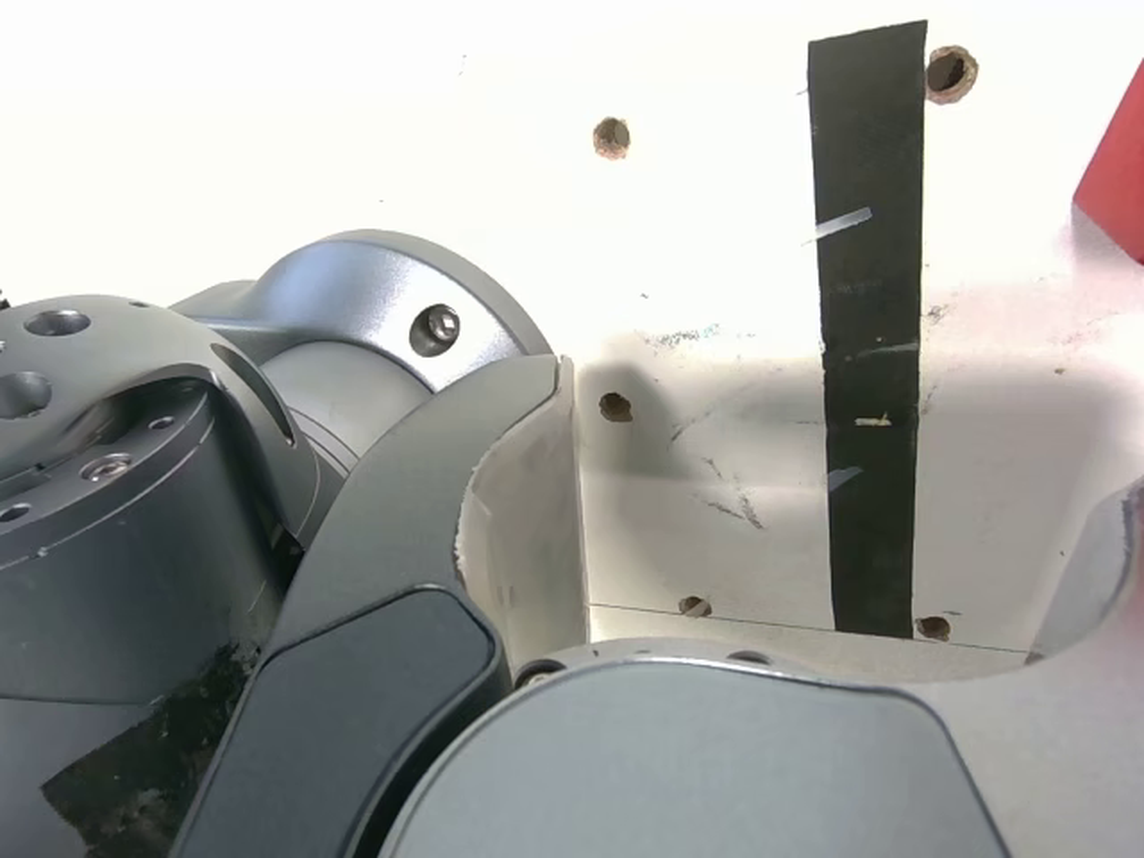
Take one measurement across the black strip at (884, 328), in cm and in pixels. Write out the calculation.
Physical span: about 2.0 cm
Edge pixels: (821, 328), (919, 329)
Span in the image = sqrt((919 - 821)^2 + (329 - 328)^2) = 98 px
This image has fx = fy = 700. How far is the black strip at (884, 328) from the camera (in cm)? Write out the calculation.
Depth = focal length * physical span / span in the image = 700 * 2.0 / 98 = 14.3 cm
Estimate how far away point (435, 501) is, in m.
0.084
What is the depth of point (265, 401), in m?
0.118
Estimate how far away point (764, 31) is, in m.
0.132
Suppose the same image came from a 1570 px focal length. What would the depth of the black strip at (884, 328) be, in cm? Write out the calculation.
Depth = focal length * physical span / span in the image = 1570 * 2.0 / 98 = 32.0 cm
